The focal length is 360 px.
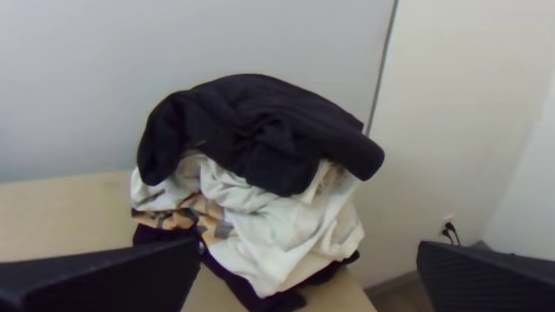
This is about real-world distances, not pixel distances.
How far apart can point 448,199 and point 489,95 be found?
41.9cm

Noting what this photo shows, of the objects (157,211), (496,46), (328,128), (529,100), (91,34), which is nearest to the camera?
(328,128)

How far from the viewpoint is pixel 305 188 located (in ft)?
1.105

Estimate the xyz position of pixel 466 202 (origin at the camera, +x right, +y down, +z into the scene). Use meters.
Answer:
(0.757, 0.187, 1.268)

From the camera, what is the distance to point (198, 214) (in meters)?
0.386

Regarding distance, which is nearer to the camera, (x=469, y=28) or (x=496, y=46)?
(x=469, y=28)

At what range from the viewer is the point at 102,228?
473mm

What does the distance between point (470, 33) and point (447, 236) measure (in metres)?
0.892

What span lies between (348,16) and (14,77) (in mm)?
658

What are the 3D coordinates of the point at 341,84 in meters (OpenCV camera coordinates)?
(0.139, -0.157, 0.762)

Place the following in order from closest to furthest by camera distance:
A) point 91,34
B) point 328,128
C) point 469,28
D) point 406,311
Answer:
point 328,128
point 91,34
point 469,28
point 406,311

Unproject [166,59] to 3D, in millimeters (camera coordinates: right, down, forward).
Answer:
(-200, -171, 594)

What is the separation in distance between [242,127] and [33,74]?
441mm

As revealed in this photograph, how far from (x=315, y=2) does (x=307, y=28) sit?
5.4 centimetres

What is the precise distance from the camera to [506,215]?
1391 mm

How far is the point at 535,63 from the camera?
1.000 m

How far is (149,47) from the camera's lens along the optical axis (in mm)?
572

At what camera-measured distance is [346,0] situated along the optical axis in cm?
65.8

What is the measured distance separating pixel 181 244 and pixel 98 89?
577mm

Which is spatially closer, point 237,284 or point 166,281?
point 166,281

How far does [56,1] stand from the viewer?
46.2 cm

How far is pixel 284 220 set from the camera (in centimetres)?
35.1
